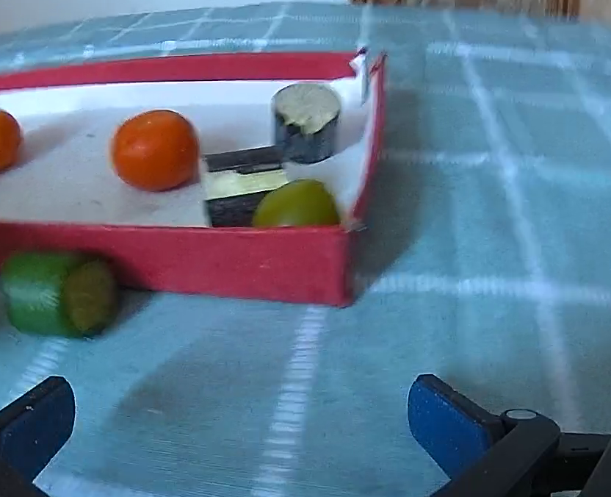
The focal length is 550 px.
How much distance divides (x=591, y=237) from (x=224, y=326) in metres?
0.17

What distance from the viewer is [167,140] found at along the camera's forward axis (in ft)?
0.84

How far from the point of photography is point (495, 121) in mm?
332

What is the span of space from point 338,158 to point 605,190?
0.15 meters

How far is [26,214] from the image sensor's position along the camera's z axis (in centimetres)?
25.7

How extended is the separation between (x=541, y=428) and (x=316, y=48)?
16.76 inches

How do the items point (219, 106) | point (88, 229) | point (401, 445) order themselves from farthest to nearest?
1. point (219, 106)
2. point (88, 229)
3. point (401, 445)

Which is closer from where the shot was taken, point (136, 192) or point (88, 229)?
point (88, 229)

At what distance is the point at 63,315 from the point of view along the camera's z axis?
176 millimetres

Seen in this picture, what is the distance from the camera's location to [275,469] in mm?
147

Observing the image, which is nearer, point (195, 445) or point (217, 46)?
point (195, 445)

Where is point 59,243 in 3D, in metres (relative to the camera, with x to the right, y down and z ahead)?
(-0.092, -0.002, 0.193)

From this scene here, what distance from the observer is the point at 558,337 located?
18.4cm

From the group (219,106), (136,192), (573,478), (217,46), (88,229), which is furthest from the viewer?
(217,46)

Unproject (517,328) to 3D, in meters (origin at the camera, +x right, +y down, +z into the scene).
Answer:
(0.078, 0.028, 0.189)

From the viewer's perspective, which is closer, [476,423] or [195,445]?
[476,423]

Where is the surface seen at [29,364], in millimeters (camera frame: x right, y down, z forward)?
(-99, 42, 179)

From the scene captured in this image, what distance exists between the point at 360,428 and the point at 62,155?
0.816ft

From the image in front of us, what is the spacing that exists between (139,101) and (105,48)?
0.682 feet

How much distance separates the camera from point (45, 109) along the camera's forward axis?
36.7 centimetres

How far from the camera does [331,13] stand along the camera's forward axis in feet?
1.86

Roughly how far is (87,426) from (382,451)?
0.301ft

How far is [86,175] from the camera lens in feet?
0.94
